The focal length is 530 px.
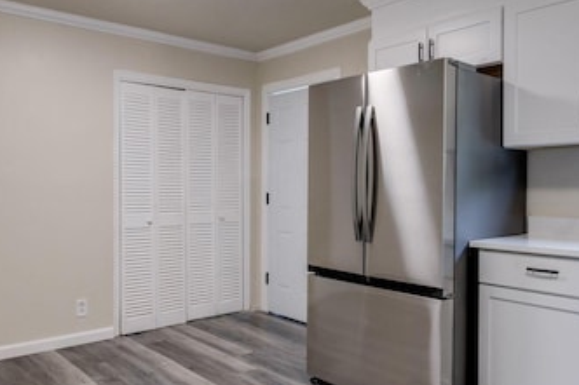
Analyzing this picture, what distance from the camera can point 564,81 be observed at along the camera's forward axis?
2.64m

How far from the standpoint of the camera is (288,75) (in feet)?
15.4

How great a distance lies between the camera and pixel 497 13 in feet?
9.43

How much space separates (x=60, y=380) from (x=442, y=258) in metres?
2.34

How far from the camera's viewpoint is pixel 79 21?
12.7 ft

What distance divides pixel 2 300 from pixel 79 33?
6.50 feet

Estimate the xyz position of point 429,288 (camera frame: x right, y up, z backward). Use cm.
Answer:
(68, -47, -262)

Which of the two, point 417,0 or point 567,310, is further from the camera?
point 417,0

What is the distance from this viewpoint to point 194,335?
417 centimetres

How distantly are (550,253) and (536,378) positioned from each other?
586mm

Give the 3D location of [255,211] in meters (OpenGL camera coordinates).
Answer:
(-0.33, -0.18, -5.00)

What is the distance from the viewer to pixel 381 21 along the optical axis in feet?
11.4

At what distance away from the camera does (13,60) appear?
3.58 metres

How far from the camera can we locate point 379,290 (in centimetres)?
284

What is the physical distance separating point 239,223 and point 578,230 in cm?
287

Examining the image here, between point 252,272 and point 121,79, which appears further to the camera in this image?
point 252,272

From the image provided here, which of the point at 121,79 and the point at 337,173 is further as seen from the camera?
the point at 121,79

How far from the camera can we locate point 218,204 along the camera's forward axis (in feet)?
15.6

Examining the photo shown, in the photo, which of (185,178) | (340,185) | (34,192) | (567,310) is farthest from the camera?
(185,178)

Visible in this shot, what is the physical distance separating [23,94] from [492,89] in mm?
3006

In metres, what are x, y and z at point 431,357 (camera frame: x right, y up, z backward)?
(0.68, -0.80, -2.61)

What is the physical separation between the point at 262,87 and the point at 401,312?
2.88 metres

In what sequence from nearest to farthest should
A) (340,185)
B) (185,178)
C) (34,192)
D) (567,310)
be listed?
1. (567,310)
2. (340,185)
3. (34,192)
4. (185,178)
